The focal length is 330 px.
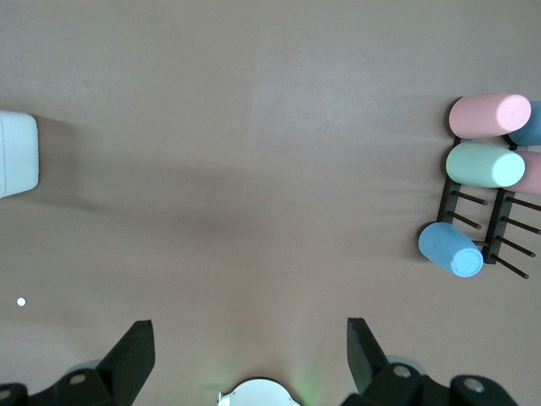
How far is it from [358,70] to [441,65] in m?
0.146

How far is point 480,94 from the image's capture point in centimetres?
58.6

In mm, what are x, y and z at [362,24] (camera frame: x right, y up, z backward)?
(155, 309, -560)

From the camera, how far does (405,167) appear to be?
24.32 inches

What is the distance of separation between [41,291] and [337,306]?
63.3 cm

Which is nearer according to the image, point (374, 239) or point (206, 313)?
point (374, 239)

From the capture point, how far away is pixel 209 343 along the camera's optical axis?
71.8 cm

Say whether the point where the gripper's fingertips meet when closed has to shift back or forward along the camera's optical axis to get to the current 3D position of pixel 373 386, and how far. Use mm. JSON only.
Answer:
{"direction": "back", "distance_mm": 65}

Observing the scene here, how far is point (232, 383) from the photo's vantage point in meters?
0.743

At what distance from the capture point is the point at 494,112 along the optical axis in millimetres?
495

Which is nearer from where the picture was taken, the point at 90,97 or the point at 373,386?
the point at 373,386

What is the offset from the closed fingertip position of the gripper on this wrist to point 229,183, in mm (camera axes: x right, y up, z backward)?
(-72, 99, -467)

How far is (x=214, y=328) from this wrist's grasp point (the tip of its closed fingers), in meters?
0.595

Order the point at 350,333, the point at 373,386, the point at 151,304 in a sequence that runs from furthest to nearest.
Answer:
the point at 151,304, the point at 350,333, the point at 373,386

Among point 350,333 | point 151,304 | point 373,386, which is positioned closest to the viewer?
point 373,386

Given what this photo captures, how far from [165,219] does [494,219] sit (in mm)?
651

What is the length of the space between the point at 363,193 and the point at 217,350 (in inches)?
18.30

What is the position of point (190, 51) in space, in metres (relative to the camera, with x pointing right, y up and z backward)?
(-0.145, 0.270, -0.574)

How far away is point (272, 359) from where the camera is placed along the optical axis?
725 mm

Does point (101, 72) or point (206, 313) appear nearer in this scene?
point (101, 72)

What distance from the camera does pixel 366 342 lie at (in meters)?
0.123

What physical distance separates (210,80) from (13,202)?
464mm

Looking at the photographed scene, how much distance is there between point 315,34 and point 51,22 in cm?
46.1

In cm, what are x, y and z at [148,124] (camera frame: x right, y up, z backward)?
(-23.1, 14.8, -60.5)

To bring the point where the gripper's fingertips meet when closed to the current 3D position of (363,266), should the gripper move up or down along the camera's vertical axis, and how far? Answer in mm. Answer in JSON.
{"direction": "down", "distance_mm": 66}

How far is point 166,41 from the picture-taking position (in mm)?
570

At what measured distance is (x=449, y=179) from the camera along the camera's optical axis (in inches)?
24.35
